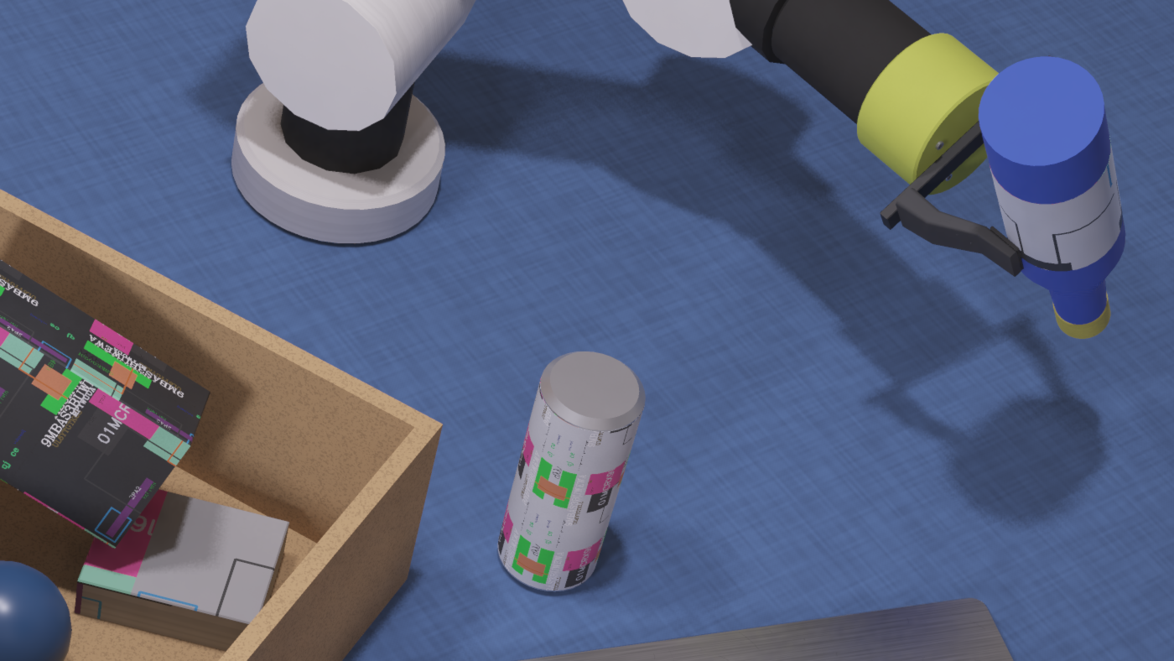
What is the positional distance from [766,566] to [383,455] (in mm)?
238

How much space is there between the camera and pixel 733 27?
1.56m

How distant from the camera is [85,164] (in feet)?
5.36

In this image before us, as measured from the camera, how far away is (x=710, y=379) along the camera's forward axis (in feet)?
5.28

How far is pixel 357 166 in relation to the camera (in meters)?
1.62

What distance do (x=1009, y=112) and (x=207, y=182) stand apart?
0.51 meters

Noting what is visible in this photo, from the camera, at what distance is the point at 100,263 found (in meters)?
1.42

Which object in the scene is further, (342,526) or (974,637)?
(974,637)

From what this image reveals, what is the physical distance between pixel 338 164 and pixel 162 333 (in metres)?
0.22

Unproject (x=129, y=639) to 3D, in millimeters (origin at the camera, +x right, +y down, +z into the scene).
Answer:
(-226, 153, 1402)

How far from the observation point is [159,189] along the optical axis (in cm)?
163.2

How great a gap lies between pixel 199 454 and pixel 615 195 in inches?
13.77

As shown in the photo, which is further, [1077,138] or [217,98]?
[217,98]

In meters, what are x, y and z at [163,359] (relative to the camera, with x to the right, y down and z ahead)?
(-0.214, 0.015, 1.439)

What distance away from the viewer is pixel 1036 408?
1645 mm

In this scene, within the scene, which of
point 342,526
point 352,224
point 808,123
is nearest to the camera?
point 342,526

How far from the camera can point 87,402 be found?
134.9 cm
